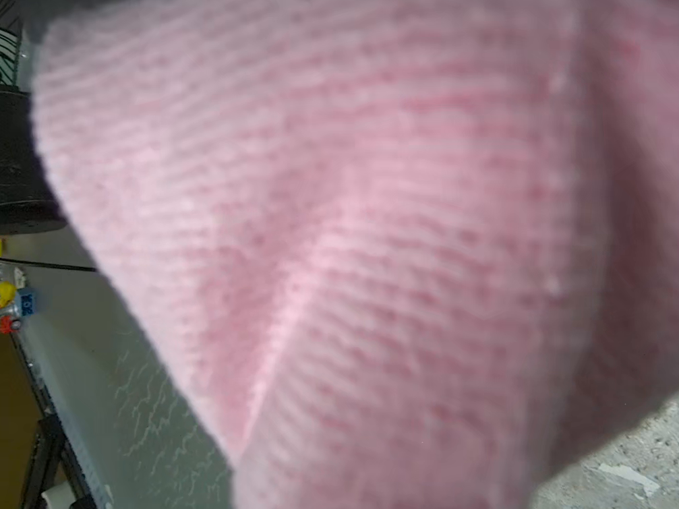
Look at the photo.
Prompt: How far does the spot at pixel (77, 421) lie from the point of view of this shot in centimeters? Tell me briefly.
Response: 60.2 cm, roughly.

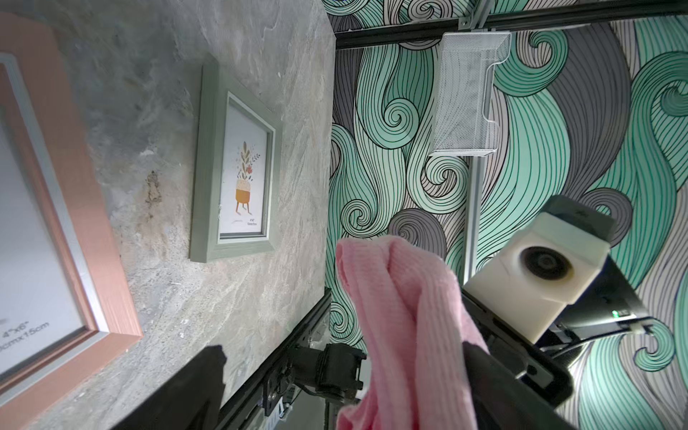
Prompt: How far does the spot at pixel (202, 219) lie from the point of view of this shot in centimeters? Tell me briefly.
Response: 24.7 cm, roughly.

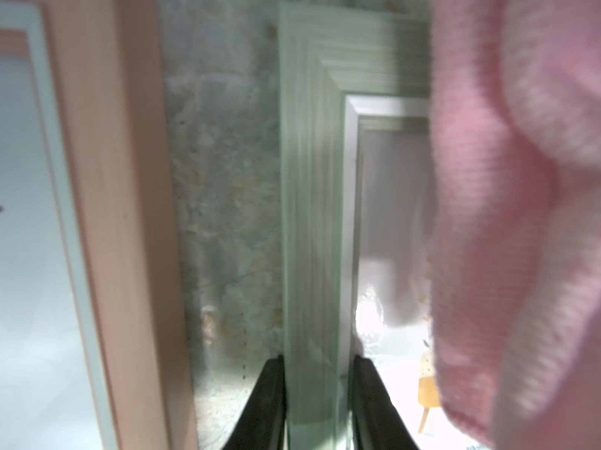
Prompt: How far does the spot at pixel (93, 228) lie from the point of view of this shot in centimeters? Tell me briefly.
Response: 6.8 cm, roughly.

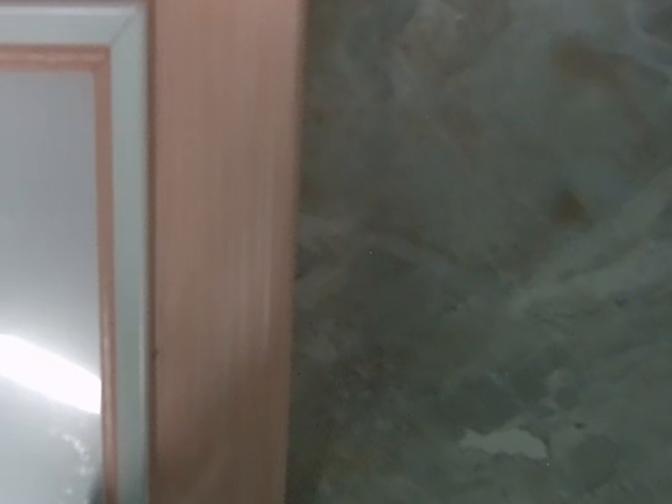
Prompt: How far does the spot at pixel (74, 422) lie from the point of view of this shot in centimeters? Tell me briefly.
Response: 8.5 cm, roughly.

